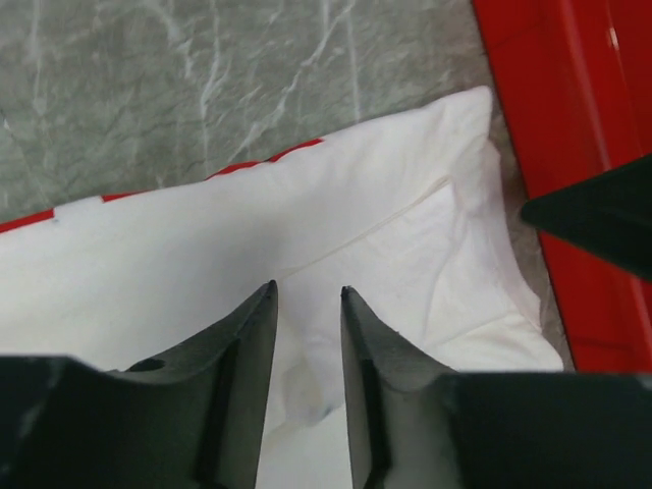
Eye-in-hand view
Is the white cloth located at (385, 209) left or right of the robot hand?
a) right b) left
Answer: a
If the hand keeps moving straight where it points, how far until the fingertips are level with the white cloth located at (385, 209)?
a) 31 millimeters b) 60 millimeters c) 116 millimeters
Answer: c
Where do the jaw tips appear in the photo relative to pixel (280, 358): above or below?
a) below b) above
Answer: b
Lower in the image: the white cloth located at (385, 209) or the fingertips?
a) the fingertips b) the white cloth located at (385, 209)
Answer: a
